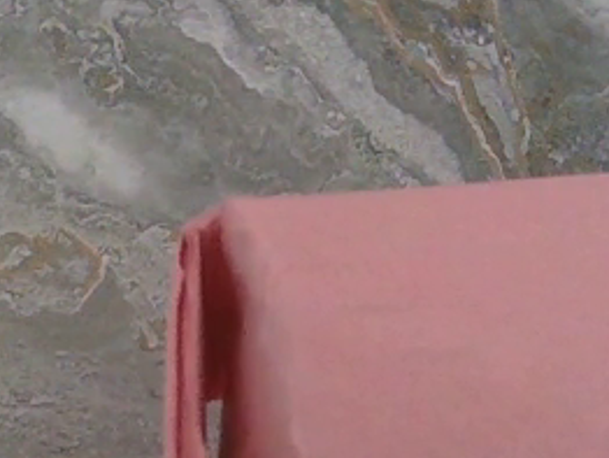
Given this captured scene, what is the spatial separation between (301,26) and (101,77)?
1.91 inches

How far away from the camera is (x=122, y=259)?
0.18m

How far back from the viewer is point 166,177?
18.6 centimetres

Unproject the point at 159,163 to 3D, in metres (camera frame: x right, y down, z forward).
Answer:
(-0.030, -0.013, 0.186)

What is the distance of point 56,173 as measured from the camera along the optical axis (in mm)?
175

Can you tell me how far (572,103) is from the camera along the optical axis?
0.803 ft

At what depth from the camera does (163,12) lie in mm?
192

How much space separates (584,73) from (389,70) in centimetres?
6.0

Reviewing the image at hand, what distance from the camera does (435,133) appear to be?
22.2cm

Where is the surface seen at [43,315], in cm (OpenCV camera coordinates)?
(-5.0, 1.6, 16.9)

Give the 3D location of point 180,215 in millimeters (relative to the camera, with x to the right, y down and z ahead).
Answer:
(-25, -3, 186)

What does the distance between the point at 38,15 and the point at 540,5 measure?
0.13 meters

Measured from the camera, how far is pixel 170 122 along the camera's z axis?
189 mm

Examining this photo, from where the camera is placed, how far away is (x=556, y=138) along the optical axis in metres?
0.24

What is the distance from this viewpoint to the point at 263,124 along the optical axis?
19.9 cm
